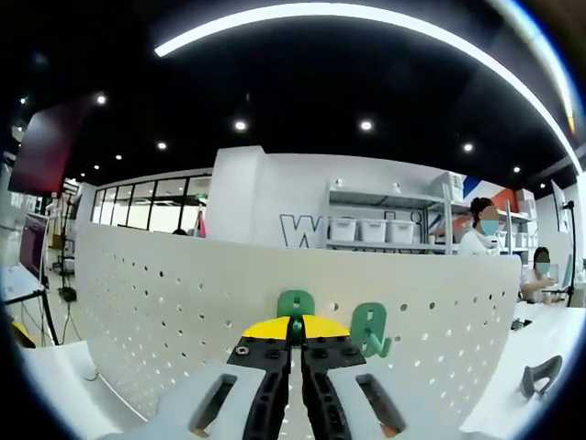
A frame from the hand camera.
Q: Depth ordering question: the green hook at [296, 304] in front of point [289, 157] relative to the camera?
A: Yes.
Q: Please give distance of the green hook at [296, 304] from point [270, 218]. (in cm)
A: 259 cm.
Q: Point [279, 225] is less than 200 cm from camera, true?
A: No.
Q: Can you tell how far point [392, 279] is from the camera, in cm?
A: 12 cm.
